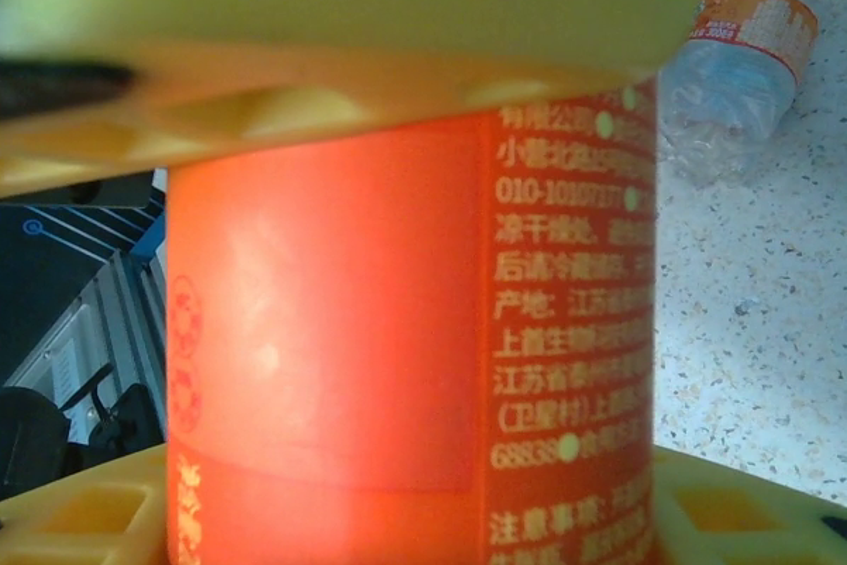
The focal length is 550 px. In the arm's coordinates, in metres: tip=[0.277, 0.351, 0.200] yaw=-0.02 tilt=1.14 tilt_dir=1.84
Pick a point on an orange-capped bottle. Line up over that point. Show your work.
Orange-capped bottle: pixel (740, 37)
Spot straight below the gripper: (406, 459)
Offset right in the image ≈ 0.100 m
Offset up in the image ≈ 0.192 m
Image right, in the arm's axes = (cos(yaw), sin(yaw)) = (cos(-0.02), sin(-0.02)) = (1.000, -0.020)
Image up, in the arm's axes = (-sin(yaw), cos(yaw)) = (0.020, 1.000)
Move = offset right * image right + offset up * image up = 0.100 * (1.000, -0.020) + 0.192 * (0.020, 1.000) = (0.104, 0.190) m
Target = tip + move = (0.277, 0.351) + (0.104, 0.190) = (0.381, 0.541) m
Distance to move = sqrt(0.104^2 + 0.190^2) = 0.217 m
Lined up before the move (within 0.02 m)? 0.217 >= 0.02, so no
